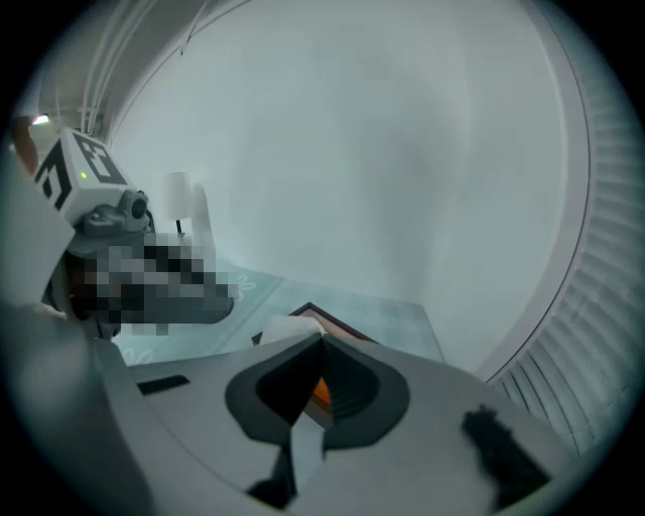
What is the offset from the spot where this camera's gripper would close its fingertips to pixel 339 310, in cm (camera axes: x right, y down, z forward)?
(4.9, 9.3, 28.8)

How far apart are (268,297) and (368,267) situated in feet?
0.994

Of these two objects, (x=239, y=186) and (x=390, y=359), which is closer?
(x=390, y=359)

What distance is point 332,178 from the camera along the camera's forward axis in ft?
1.218

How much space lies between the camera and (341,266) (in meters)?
0.453

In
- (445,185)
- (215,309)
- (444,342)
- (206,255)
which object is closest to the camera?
(215,309)

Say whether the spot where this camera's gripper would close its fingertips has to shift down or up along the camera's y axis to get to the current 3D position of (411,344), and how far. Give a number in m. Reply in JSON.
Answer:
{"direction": "down", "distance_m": 0.152}

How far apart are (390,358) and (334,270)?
0.397 meters

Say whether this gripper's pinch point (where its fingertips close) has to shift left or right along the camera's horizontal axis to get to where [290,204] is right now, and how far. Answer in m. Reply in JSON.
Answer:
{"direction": "left", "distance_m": 0.088}

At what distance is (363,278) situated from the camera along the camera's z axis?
45.0cm

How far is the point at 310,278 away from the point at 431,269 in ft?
1.216

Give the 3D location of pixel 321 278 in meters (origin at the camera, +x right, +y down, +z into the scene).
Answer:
(-0.005, 0.071, 0.484)

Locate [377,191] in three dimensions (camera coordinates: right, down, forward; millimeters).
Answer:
(137, -163, 357)

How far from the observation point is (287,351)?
8.2 centimetres

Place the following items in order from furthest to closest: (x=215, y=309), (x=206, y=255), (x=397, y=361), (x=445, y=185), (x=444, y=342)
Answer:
(x=206, y=255), (x=445, y=185), (x=444, y=342), (x=215, y=309), (x=397, y=361)

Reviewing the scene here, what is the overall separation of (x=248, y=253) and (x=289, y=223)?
0.695 feet

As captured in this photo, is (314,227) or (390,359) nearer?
(390,359)

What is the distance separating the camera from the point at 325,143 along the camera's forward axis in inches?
13.44

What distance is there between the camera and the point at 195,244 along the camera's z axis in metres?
0.588

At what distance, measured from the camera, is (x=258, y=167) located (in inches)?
15.99

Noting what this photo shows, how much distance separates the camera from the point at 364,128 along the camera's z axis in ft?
1.002

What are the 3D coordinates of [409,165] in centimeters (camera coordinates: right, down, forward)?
(21.1, -22.3, 31.2)

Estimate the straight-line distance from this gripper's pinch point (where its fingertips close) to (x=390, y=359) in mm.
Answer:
58

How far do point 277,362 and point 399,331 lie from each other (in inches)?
14.48

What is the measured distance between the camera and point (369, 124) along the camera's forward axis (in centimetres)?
29.8

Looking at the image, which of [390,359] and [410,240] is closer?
[390,359]

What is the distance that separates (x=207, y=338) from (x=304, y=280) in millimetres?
324
